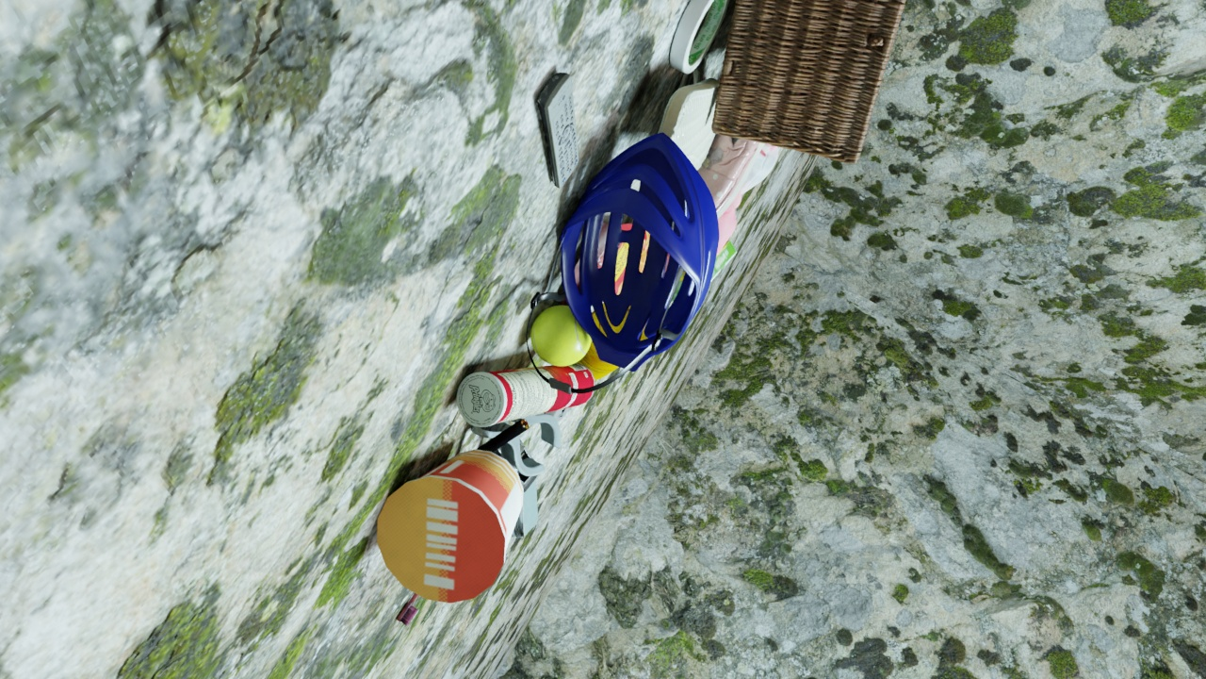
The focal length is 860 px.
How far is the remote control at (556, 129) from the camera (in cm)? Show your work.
Edge pixels: (552, 73), (563, 185)
Real size parallel to the image plane ≈ 8.8 cm
Size in the image = √((563 - 552)² + (185 - 73)²) = 113 px
Depth = focal length × real size / size in the image = 860 × 8.8 / 113 = 67.0 cm
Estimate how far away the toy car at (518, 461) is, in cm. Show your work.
Edge pixels: (504, 444), (534, 486)
Real size parallel to the image plane ≈ 6.3 cm
Size in the image = √((534 - 504)² + (486 - 444)²) = 52 px
Depth = focal length × real size / size in the image = 860 × 6.3 / 52 = 104.2 cm
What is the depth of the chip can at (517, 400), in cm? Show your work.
Edge pixels: (456, 404), (592, 376)
Real size parallel to the image plane ≈ 14.5 cm
Size in the image = √((592 - 456)² + (404 - 376)²) = 139 px
Depth = focal length × real size / size in the image = 860 × 14.5 / 139 = 89.7 cm
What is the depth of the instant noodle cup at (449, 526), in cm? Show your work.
Edge pixels: (459, 454), (458, 602)
Real size parallel to the image plane ≈ 14.6 cm
Size in the image = √((459 - 458)² + (602 - 454)²) = 148 px
Depth = focal length × real size / size in the image = 860 × 14.6 / 148 = 84.8 cm
